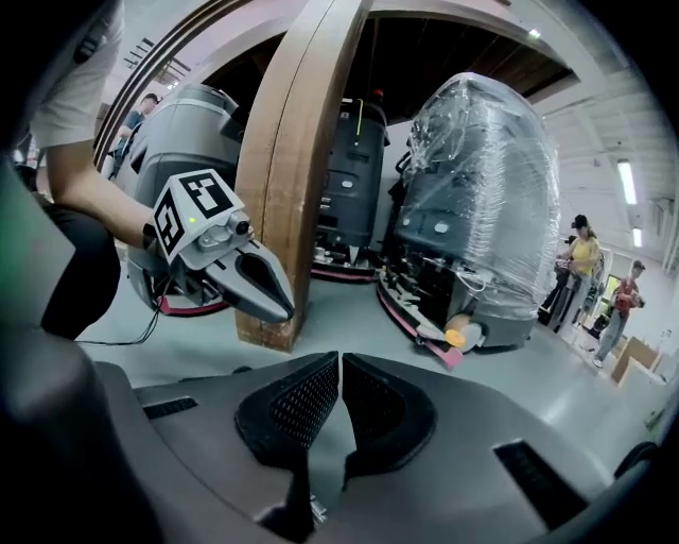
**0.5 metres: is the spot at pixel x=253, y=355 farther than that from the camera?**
No

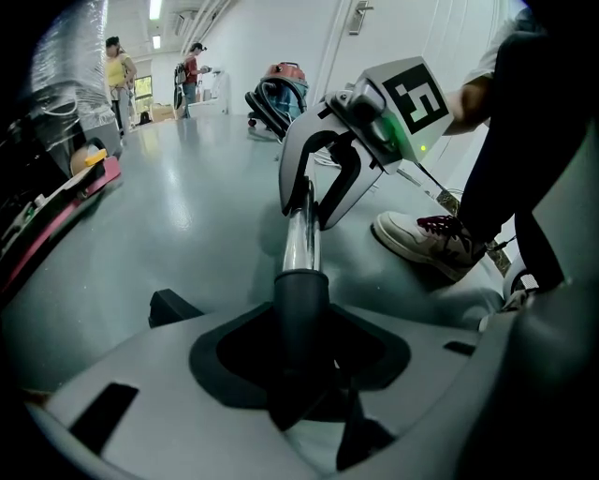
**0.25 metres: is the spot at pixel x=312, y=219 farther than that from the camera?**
No

